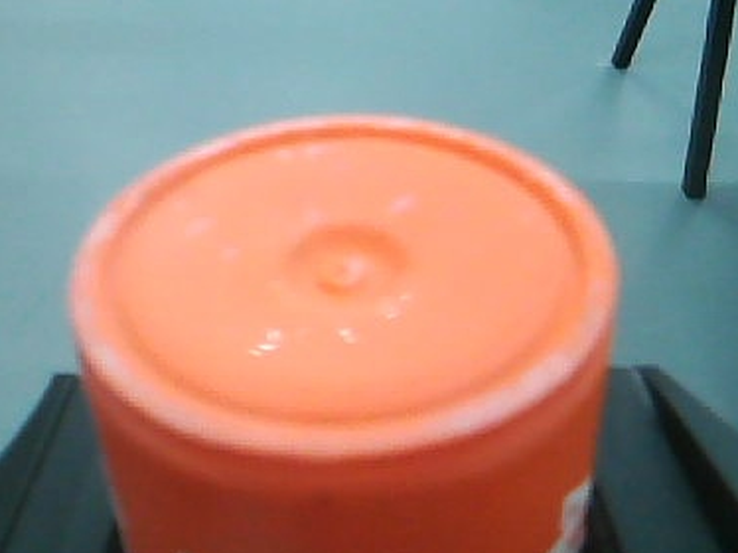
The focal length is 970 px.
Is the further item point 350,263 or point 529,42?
point 529,42

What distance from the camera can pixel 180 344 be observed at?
0.077m

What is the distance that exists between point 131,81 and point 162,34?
0.245 meters

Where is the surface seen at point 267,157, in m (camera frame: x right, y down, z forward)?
(-0.010, -0.012, 0.093)

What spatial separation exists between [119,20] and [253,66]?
16.00 inches

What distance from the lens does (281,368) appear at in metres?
0.075

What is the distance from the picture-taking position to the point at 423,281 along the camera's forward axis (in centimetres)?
8.2

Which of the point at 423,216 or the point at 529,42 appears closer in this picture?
the point at 423,216

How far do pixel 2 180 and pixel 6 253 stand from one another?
0.720 feet

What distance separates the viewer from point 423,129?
95 mm

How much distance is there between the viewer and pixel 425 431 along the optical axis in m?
0.072

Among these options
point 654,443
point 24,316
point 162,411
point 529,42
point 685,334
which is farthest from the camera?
point 529,42

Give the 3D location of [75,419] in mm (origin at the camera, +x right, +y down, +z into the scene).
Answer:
(-30, 14, 101)

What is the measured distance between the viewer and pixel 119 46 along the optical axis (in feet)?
7.483

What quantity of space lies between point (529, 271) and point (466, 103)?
215.1 centimetres

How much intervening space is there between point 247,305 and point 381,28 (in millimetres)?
2461

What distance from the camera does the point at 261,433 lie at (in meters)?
0.072

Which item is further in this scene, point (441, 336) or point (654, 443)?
point (654, 443)

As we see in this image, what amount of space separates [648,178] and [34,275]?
121.2 centimetres

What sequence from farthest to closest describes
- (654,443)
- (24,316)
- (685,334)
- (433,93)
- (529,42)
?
(529,42) > (433,93) > (685,334) > (24,316) > (654,443)

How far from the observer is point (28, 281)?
1.520m

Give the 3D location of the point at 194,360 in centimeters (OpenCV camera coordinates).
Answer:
(-1.4, 0.6, 7.6)

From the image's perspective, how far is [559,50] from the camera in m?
2.426
